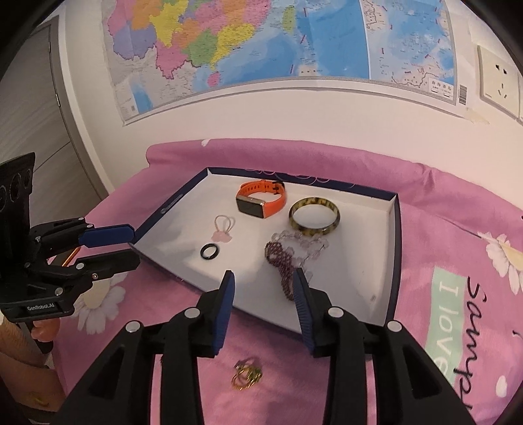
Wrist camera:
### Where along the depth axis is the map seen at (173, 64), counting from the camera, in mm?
Depth: 307 mm.

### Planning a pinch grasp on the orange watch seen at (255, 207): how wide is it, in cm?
That'd be about 6.3 cm.

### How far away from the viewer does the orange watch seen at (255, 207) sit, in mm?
I'd say 245 mm.

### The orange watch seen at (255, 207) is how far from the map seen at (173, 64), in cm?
They're about 39.8 cm apart.

